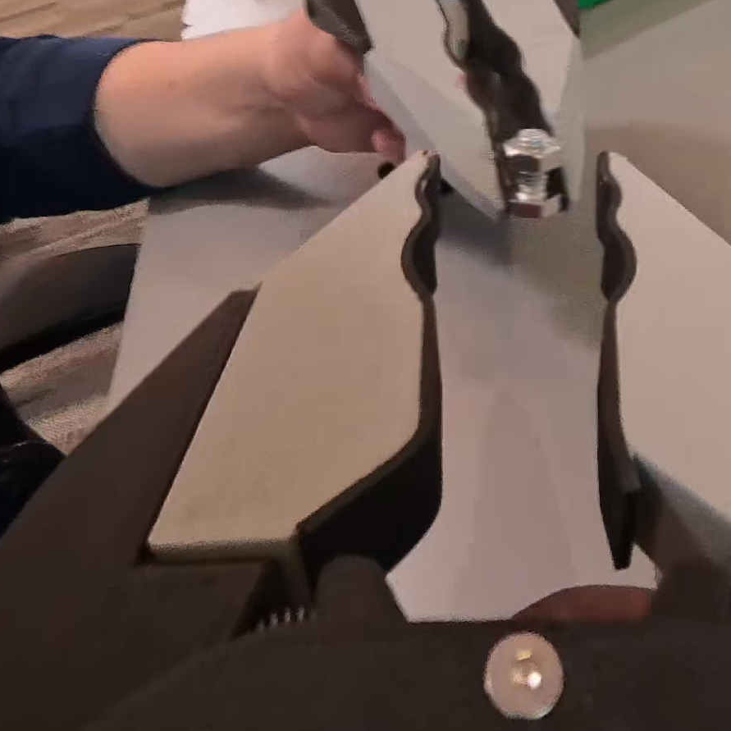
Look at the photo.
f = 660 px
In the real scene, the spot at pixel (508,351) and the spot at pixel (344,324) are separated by 166 mm, point to point.
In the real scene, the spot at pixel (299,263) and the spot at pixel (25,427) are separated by 513 mm, point to point.
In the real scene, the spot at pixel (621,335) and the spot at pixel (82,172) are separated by 379 mm, point to point.
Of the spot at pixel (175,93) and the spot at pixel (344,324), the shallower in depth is the spot at pixel (344,324).
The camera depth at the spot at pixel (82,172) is 395 mm.
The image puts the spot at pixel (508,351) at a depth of 248 mm.
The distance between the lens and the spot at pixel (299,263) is 103 mm.
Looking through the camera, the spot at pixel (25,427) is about 564 mm away.
